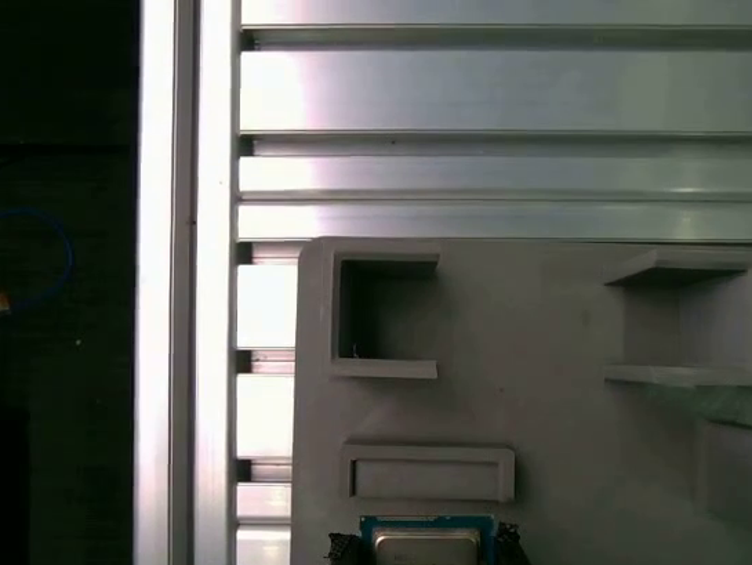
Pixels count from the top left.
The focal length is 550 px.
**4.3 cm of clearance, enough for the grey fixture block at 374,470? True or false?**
true

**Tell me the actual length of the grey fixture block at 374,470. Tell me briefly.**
Probably 5.7 cm.

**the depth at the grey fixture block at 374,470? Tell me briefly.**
Depth: 18.2 cm.

